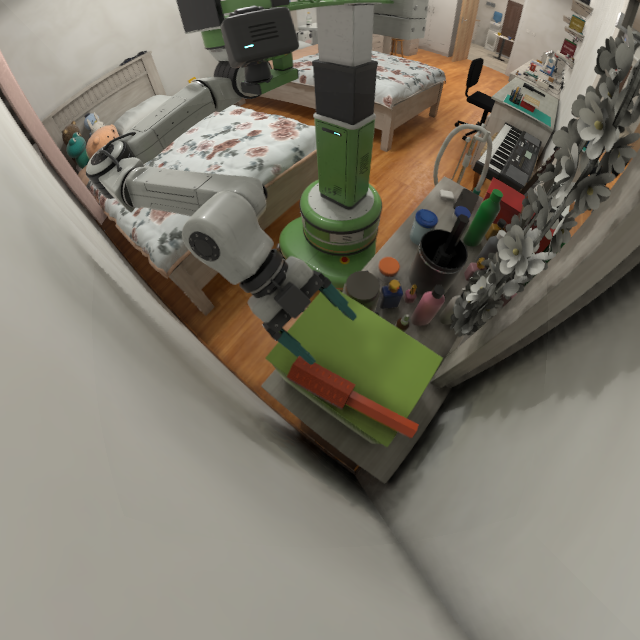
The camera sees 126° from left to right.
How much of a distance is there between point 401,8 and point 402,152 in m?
1.795

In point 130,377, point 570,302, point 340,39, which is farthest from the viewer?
point 340,39

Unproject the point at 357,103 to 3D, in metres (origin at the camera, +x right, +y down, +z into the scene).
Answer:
(0.125, -0.720, 0.773)

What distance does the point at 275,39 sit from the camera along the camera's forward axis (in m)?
0.267

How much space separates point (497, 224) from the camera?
80.3cm

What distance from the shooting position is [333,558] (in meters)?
0.156

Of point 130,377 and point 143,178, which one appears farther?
point 143,178

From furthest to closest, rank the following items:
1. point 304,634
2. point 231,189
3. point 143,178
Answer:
point 143,178 > point 231,189 > point 304,634

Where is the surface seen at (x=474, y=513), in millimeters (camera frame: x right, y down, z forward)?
(172, 215, 240)

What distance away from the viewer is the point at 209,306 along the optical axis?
1596 mm

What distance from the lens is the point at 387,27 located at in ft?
2.013

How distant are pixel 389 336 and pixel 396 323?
17.1cm

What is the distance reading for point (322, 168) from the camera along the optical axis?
110.8 centimetres

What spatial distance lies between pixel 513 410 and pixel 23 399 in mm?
470

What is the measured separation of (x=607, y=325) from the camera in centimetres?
20.3

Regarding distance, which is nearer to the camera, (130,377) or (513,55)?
(130,377)

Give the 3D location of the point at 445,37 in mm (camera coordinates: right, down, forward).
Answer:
(2546, -5730, 3466)

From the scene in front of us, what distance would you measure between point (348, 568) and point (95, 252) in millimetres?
788

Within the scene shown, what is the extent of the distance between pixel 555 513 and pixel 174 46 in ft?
12.035

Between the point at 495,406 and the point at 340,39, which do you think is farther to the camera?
the point at 340,39

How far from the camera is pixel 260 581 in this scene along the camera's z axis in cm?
8.5

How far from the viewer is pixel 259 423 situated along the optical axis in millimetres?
562

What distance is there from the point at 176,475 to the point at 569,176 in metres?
0.345
